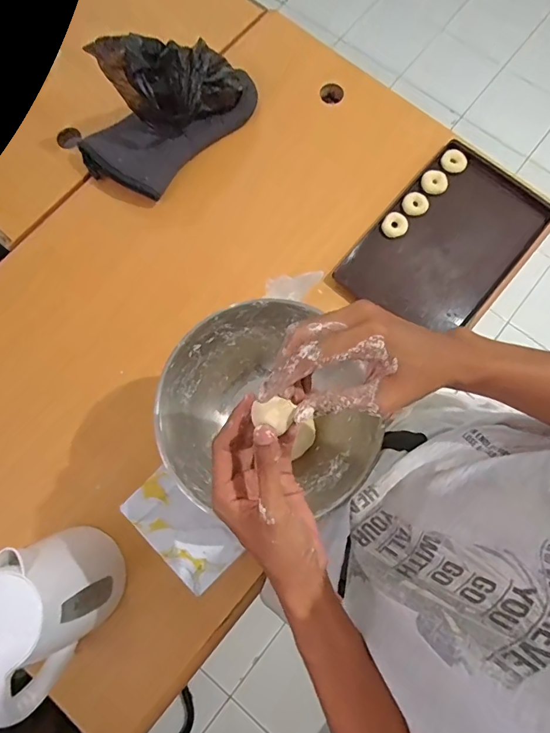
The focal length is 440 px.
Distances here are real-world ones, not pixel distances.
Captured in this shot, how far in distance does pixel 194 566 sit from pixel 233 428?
1.019 ft

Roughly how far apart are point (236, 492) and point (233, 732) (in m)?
1.305

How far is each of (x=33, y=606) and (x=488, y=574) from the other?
0.491 metres

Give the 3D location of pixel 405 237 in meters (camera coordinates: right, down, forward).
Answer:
(0.241, -0.239, 0.812)

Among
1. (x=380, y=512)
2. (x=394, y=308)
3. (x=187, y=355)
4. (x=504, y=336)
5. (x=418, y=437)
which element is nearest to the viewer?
(x=380, y=512)

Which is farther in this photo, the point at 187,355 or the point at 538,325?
the point at 538,325

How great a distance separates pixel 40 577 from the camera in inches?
20.86

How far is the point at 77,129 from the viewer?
85.4cm

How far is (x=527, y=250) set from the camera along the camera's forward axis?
32.40 inches

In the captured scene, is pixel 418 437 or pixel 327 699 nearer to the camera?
pixel 327 699

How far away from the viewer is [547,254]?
5.020ft

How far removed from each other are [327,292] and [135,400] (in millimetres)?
471

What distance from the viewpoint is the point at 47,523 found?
78.3 cm

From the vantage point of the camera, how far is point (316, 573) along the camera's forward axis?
1.132ft

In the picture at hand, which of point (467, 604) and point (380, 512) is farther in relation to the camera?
point (380, 512)

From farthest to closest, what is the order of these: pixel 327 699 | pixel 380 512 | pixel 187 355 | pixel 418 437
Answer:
pixel 187 355
pixel 418 437
pixel 380 512
pixel 327 699

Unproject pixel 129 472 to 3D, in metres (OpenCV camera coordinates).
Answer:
(-0.299, 0.218, 0.904)

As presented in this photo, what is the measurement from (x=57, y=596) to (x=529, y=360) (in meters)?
0.577

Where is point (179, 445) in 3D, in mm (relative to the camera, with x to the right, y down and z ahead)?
(-115, 96, 528)

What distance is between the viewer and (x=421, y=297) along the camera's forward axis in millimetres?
814

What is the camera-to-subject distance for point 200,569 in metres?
0.571

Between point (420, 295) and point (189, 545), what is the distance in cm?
58.2

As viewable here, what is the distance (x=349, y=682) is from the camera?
0.322m
